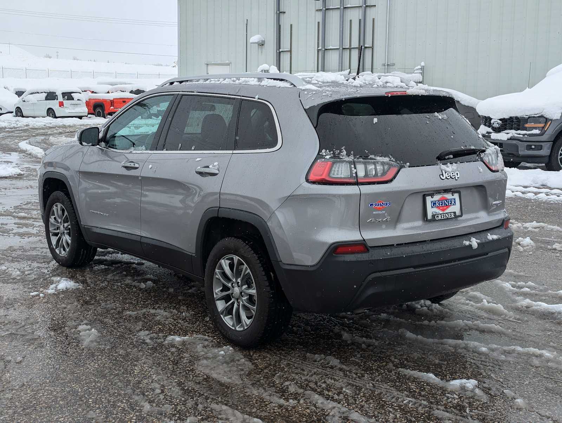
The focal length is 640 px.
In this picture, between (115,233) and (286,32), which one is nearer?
(115,233)

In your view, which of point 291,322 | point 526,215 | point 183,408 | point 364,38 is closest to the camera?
point 183,408

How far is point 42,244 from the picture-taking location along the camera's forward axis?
7113mm

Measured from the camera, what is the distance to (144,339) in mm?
4348

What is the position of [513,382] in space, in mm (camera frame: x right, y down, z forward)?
(1327, 980, 3652)

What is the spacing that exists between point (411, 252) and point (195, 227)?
1.55 metres

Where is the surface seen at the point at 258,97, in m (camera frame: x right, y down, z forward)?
(-0.15, -0.76, 4.24)

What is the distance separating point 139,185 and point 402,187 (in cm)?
225

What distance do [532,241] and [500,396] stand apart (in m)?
4.04

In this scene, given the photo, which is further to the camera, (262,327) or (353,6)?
(353,6)

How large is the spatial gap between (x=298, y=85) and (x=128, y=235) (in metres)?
2.04

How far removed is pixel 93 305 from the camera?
199 inches

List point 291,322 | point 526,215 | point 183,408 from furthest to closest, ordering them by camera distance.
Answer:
point 526,215
point 291,322
point 183,408

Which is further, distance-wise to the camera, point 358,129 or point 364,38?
point 364,38

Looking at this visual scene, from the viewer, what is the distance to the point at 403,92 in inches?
157

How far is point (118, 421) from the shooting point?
127 inches

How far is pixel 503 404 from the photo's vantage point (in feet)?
11.1

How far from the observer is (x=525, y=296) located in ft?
17.2

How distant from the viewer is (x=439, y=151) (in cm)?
394

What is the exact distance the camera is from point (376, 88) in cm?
402

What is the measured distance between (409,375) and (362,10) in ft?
60.6

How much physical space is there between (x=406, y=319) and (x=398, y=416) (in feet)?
4.96

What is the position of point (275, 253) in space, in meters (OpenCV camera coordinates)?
(-0.03, 0.25, 3.83)
